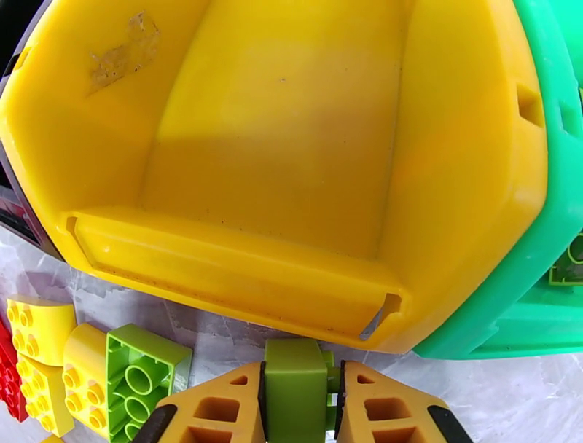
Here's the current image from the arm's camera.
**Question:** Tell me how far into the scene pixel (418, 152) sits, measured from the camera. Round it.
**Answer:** Depth: 8 cm.

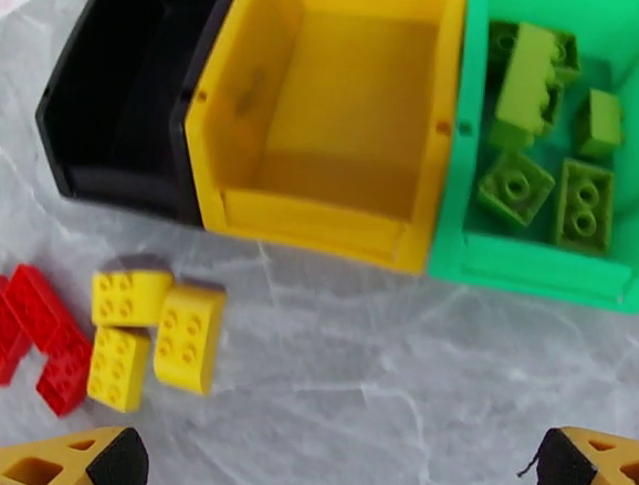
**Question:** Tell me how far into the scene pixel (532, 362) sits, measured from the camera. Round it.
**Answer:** Depth: 23 cm.

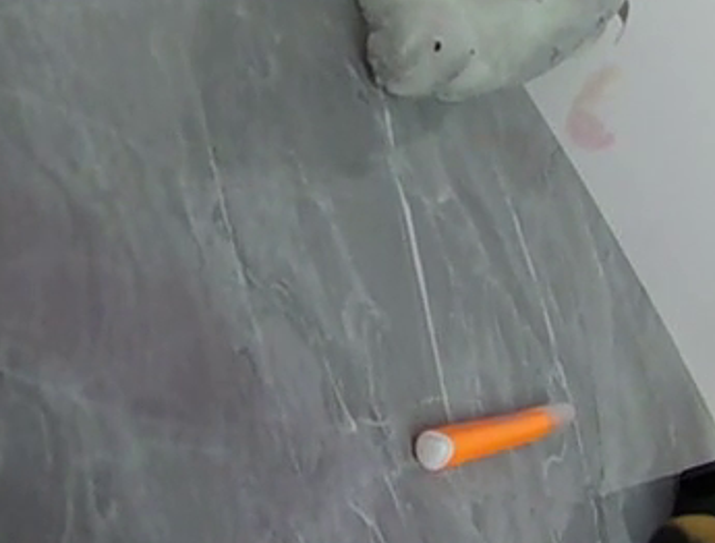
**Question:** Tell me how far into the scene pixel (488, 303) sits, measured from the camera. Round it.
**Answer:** Depth: 42 cm.

